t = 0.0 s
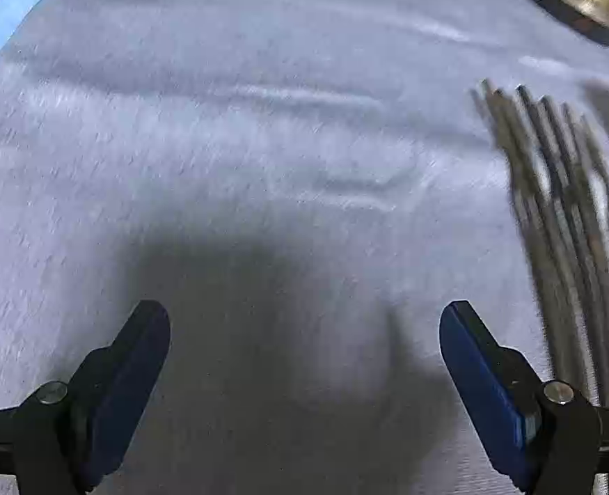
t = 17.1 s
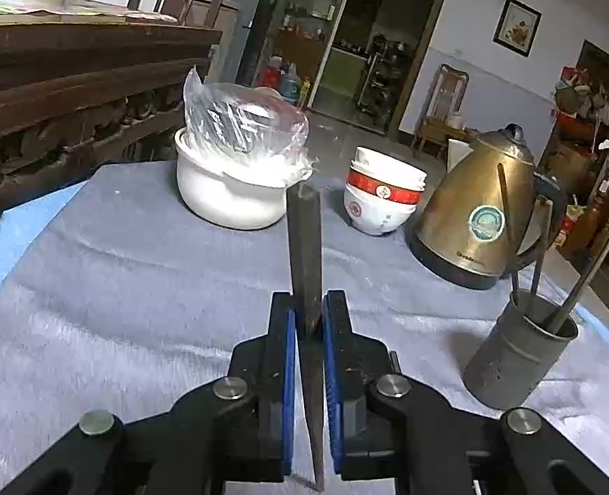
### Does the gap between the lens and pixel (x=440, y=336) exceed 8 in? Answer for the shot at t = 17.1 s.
Yes

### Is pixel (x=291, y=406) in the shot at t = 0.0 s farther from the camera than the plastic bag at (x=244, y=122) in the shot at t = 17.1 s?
No

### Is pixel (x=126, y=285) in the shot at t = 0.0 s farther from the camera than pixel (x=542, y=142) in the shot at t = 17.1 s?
No

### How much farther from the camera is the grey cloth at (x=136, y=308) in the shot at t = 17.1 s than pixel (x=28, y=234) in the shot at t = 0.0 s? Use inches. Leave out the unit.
7.7

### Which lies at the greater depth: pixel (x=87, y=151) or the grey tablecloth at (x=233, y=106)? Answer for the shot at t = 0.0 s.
grey tablecloth at (x=233, y=106)

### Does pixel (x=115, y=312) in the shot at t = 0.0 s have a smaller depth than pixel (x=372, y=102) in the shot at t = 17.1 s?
Yes

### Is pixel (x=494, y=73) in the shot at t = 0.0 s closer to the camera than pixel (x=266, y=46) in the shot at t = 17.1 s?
Yes

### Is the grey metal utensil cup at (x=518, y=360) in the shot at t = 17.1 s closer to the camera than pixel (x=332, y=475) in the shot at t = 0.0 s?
No

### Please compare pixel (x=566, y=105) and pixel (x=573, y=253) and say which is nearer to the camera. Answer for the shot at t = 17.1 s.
pixel (x=573, y=253)

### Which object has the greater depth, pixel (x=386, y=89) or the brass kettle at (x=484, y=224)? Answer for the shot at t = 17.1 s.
pixel (x=386, y=89)

